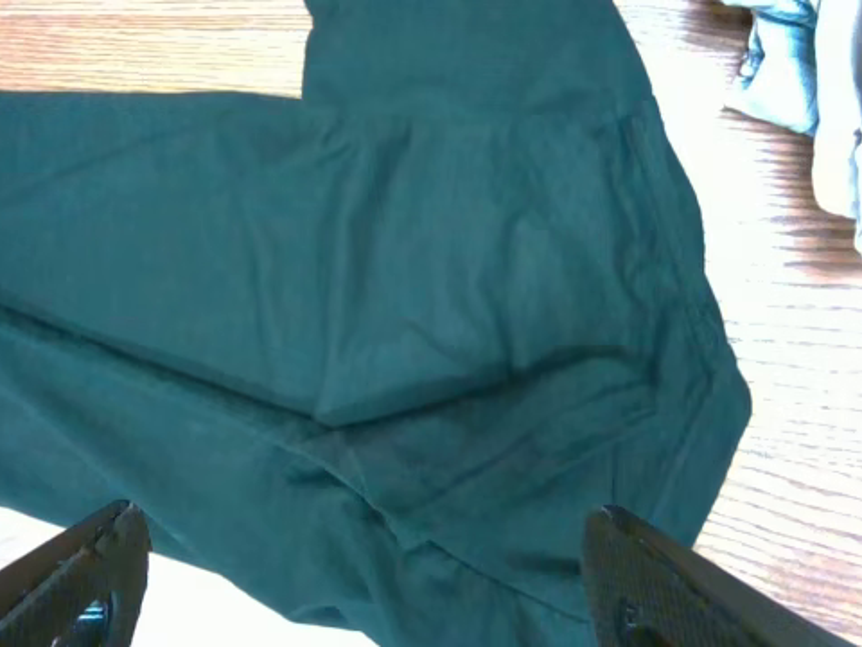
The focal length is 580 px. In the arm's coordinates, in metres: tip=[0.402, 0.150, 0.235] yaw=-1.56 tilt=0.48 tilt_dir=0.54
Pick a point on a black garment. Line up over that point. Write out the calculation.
Black garment: at (322, 320)
Where the gripper would land: (474, 377)
Error right in the image ~ -0.092 m
Error up in the image ~ 0.031 m
Image right, in the arm's axes = (cos(yaw), sin(yaw)) = (cos(-1.56), sin(-1.56)) = (0.011, -1.000)
Image up, in the arm's axes = (-sin(yaw), cos(yaw)) = (1.000, 0.011)
Move = error right * image right + error up * image up = -0.092 * (0.011, -1.000) + 0.031 * (1.000, 0.011) = (0.030, 0.092) m
New position = tip + move = (0.402, 0.150) + (0.030, 0.092) = (0.432, 0.242) m
Distance to move = sqrt(0.030**2 + 0.092**2) = 0.097 m
Lined up before moving (within 0.02 m)? 0.097 >= 0.02, so no
